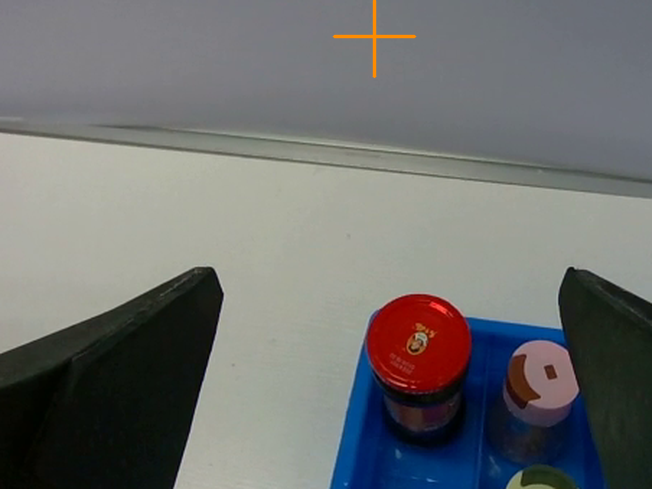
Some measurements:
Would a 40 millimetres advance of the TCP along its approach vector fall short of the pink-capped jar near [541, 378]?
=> yes
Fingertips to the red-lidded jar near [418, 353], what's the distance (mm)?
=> Distance from the fingertips to the red-lidded jar near [418, 353]: 214 millimetres.
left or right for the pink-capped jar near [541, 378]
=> To reach the pink-capped jar near [541, 378], the hand has to go right.
